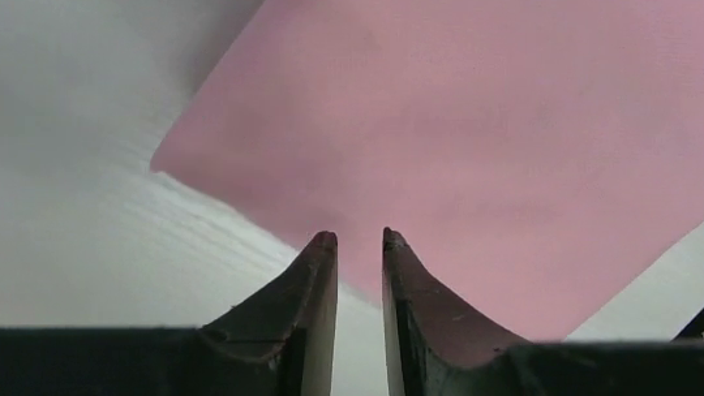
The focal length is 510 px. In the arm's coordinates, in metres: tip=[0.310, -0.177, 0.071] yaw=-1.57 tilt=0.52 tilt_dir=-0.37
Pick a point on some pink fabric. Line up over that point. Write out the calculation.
Pink fabric: at (506, 67)
Where the gripper would land: (330, 176)
Error right in the picture ≈ 0.069 m
Error up in the picture ≈ 0.040 m
Picture right, in the arm's axes = (cos(yaw), sin(yaw)) = (cos(-1.57), sin(-1.57)) = (0.001, -1.000)
Picture up, in the arm's axes = (-sin(yaw), cos(yaw)) = (1.000, 0.001)
Move = error right × picture right + error up × picture up = 0.069 × (0.001, -1.000) + 0.040 × (1.000, 0.001) = (0.040, -0.069) m
New position = tip + move = (0.310, -0.177) + (0.040, -0.069) = (0.350, -0.246) m
Distance to move = √(0.040² + (-0.069)²) = 0.080 m
Lined up before the move (within 0.02 m)? 0.080 ≥ 0.02, so no
